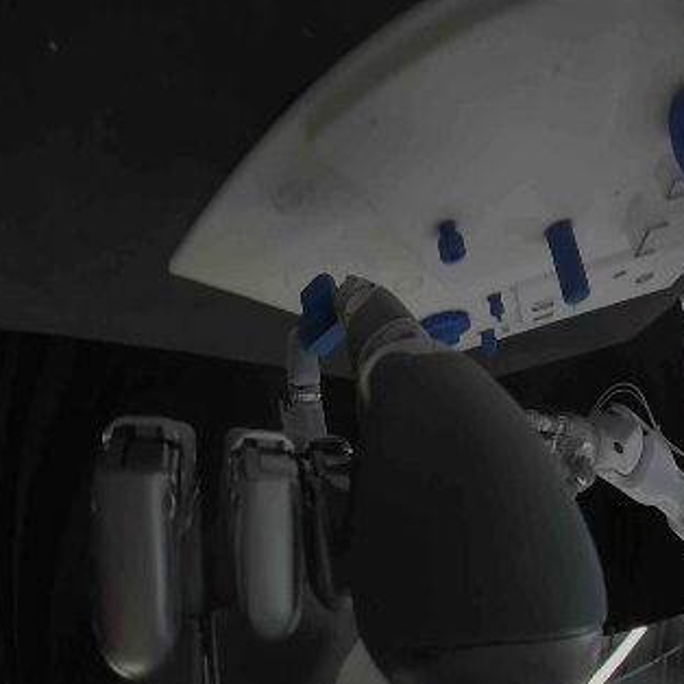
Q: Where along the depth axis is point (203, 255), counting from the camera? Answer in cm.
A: 15.9 cm.
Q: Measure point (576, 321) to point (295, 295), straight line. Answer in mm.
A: 412 mm.
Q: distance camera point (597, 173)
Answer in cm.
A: 10.1 cm.
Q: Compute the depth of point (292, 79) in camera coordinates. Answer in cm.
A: 9.2 cm.
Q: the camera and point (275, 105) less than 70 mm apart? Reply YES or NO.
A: NO.
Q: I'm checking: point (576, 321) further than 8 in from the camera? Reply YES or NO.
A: YES.
